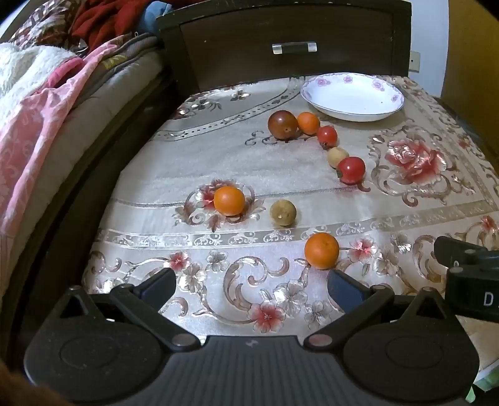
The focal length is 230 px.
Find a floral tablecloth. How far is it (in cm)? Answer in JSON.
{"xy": [218, 156], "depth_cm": 32.0}
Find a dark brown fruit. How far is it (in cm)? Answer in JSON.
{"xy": [282, 123], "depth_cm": 29.8}
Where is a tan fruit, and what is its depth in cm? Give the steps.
Pixel: (283, 212)
Opposite edges: (269, 213), (297, 213)
Apparent size = 297 - 269 = 28 px
Actual size: about 2.7 cm
Distance = focal length * actual size / apparent size = 230 * 2.7 / 28 = 22.2 cm
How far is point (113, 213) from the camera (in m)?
0.265
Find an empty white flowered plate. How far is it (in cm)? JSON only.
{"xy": [352, 95], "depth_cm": 35.9}
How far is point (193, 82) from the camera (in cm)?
45.5
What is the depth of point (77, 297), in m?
0.070
